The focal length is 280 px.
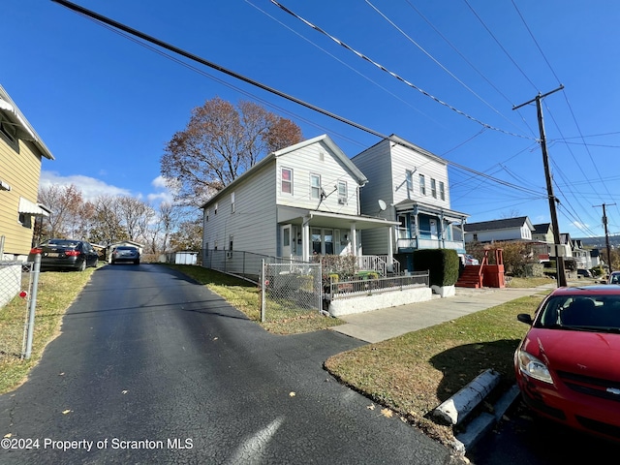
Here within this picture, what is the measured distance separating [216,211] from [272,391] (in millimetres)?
19277

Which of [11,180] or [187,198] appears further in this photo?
[187,198]

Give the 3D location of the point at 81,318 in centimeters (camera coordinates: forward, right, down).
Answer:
(673, -546, 205)

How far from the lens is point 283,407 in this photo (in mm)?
3430

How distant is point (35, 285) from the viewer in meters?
4.34

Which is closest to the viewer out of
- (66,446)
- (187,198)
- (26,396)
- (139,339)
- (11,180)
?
(66,446)

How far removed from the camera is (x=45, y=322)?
20.3 feet

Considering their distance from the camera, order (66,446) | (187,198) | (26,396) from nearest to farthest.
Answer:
(66,446) < (26,396) < (187,198)

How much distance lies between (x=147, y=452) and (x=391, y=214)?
18000mm

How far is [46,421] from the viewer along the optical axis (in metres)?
3.00

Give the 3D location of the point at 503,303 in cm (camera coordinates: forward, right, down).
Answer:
(1166, 802, 296)

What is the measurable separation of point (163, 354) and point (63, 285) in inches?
294

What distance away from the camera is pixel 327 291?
29.0 ft

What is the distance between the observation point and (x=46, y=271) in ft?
40.0

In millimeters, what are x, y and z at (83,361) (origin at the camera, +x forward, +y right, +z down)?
(4512, -3633, 2077)

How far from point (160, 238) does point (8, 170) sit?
40526 mm

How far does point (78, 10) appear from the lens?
4.01m

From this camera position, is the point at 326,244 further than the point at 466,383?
Yes

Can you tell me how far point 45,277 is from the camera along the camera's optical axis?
10266 mm

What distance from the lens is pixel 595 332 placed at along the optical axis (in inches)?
137

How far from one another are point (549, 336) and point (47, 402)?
6208 millimetres

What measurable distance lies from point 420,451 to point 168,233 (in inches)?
2025

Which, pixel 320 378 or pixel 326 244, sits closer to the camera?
pixel 320 378
